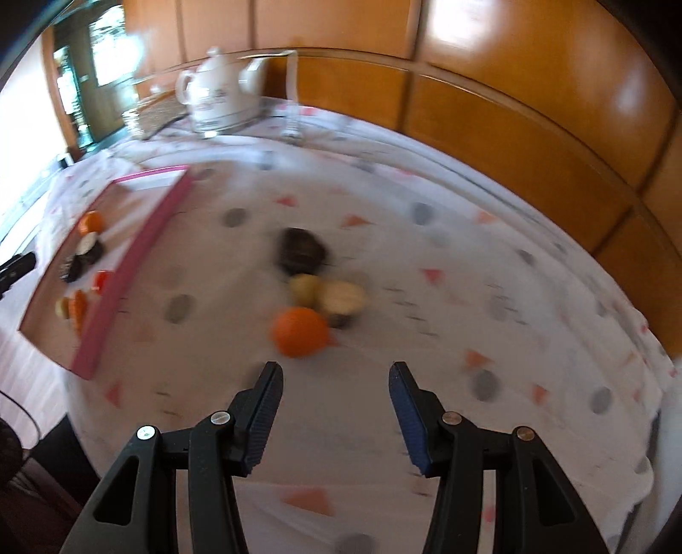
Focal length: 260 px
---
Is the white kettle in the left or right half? Left
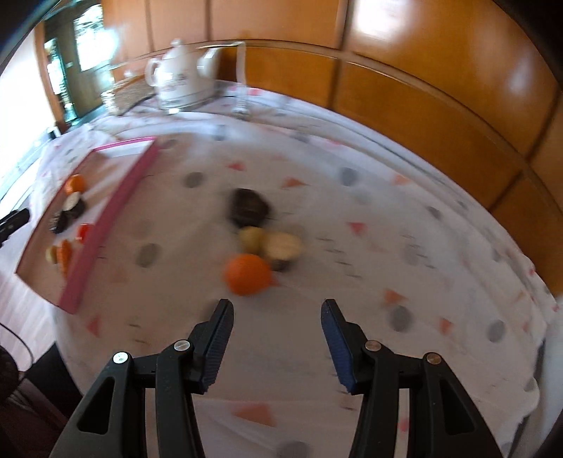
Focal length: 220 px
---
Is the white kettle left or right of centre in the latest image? Left
